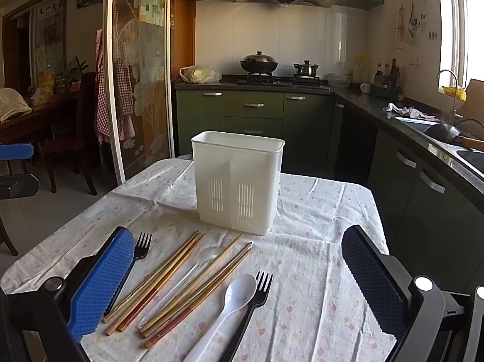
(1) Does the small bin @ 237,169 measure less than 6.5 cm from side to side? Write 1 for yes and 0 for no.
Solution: 0
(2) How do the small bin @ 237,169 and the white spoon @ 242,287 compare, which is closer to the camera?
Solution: The white spoon.
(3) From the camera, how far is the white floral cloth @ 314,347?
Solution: About 22.3 cm.
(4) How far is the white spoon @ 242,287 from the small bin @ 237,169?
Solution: About 17.4 cm.
